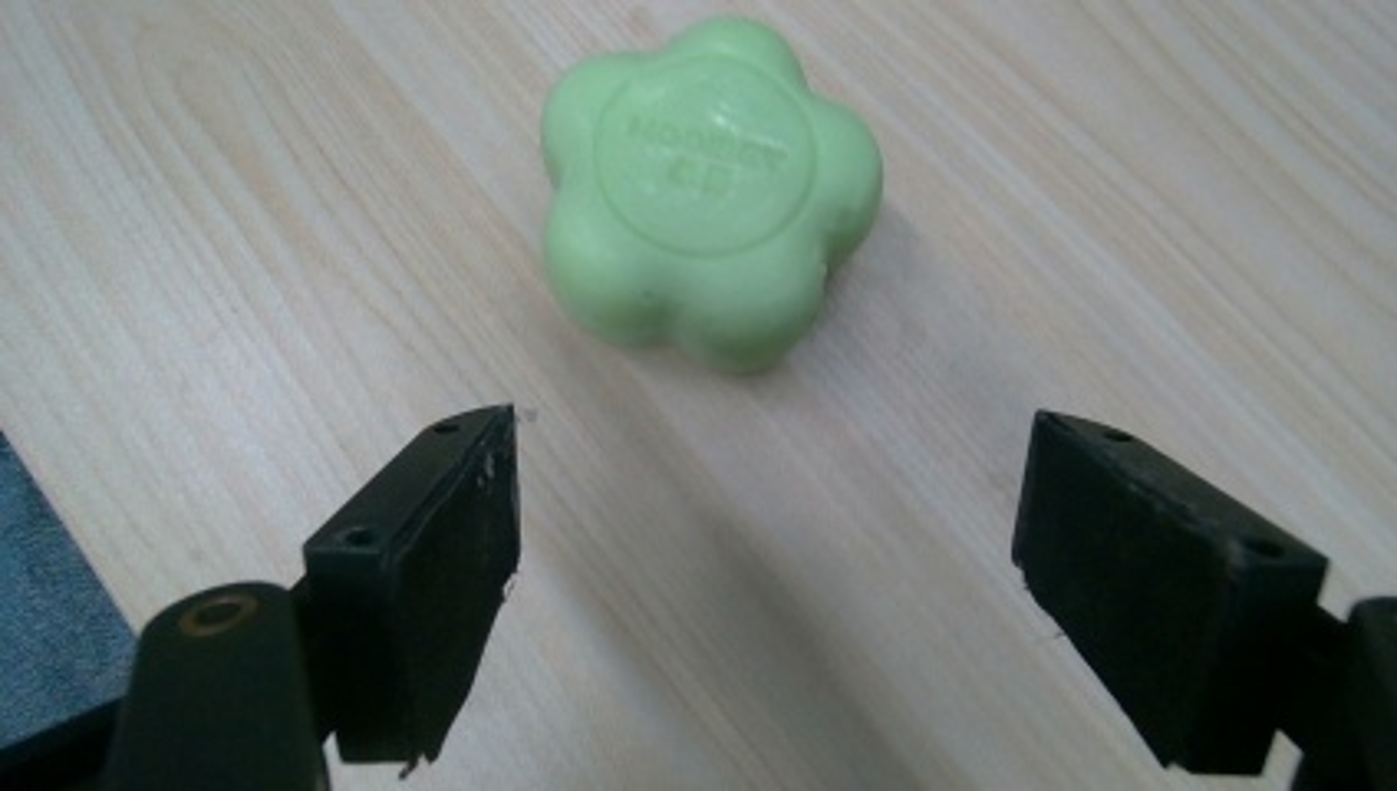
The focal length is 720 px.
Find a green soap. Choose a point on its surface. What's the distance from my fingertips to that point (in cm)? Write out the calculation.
Where the fingertips would meet: at (753, 436), depth ≈ 11.2 cm
Green soap: at (716, 173), depth ≈ 12.3 cm
Forward = object depth - fingertip depth = 12.3 - 11.2 = 1.1 cm
Right of the fingertips ≈ -0.6 cm
Down from the fingertips ≈ -4.5 cm
Straight-line distance = √(forward² + right² + down²) = √(1.1² + (-0.6)² + (-4.5)²) = 4.7 cm
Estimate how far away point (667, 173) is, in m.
0.123
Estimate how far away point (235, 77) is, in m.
0.161
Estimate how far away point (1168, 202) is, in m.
0.164
